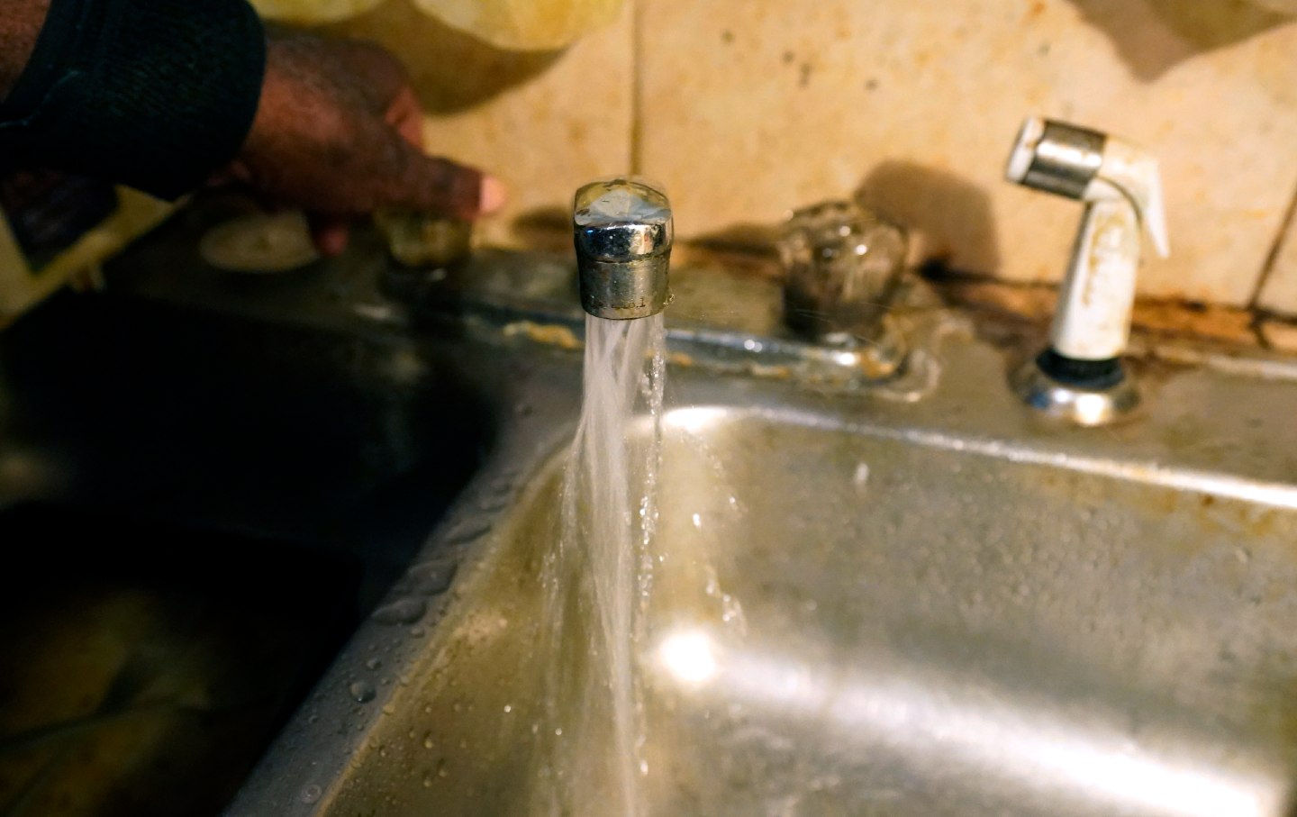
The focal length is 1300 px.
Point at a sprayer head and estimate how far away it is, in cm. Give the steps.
Position in the image: (1090, 170)
Endpoints: (1017, 138), (1164, 206)
Size in pixels = sqrt((1164 - 1017)^2 + (206 - 138)^2) = 162 px
Real size ≈ 6.0 cm
Depth = focal length * real size / size in pixels = 1300 * 6.0 / 162 = 48.1 cm
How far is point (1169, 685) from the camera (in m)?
0.535
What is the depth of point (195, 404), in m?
0.597
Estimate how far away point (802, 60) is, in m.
0.562
